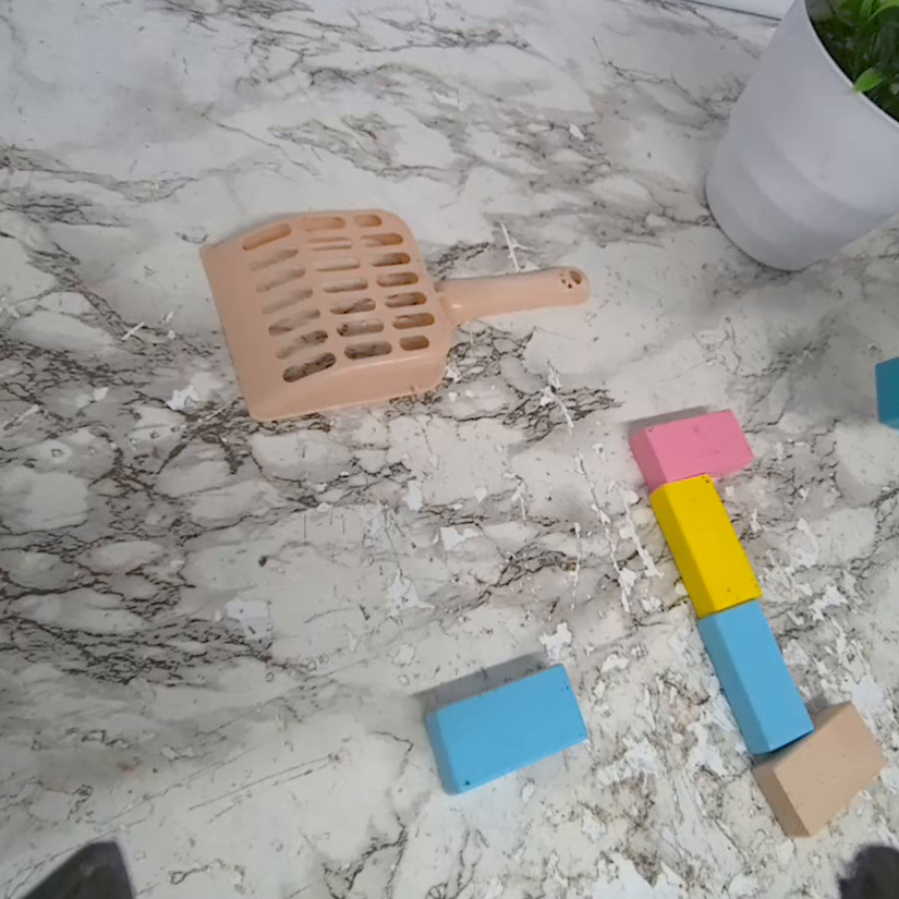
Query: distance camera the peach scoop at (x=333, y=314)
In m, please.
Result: 0.315 m
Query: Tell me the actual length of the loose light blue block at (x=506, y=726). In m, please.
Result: 0.060 m
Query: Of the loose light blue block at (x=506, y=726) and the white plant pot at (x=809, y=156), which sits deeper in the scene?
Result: The white plant pot
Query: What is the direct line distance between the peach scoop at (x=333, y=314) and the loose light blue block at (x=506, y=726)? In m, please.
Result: 0.173 m
